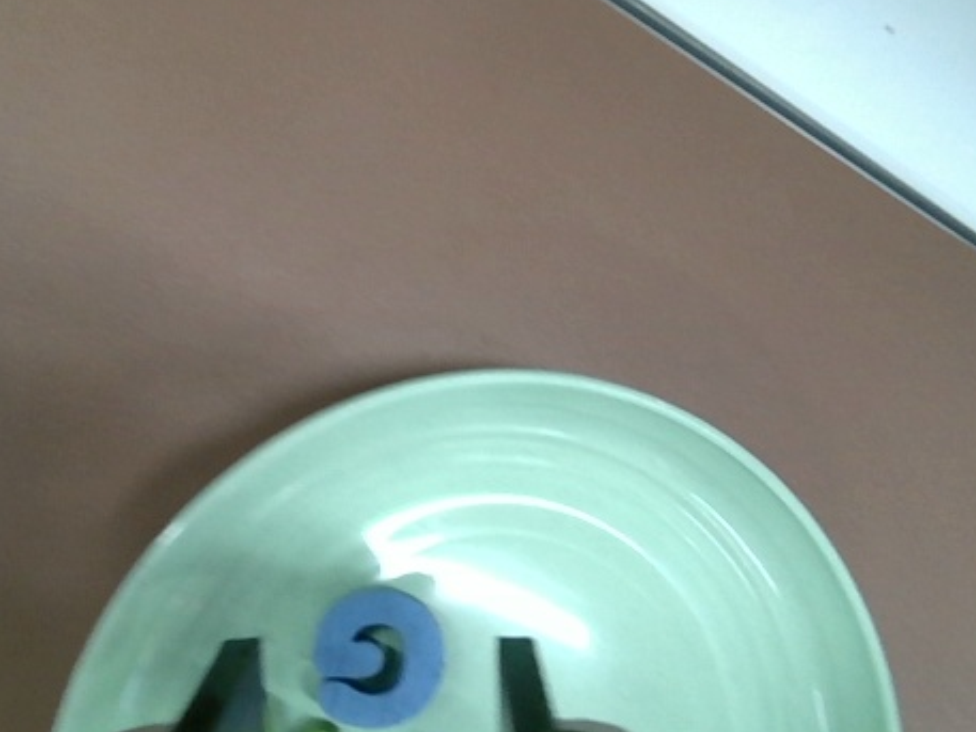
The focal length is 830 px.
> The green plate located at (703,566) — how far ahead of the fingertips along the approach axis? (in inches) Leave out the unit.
1.5
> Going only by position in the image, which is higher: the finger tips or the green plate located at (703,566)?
the green plate located at (703,566)
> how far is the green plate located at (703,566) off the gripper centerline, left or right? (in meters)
right: 0.078
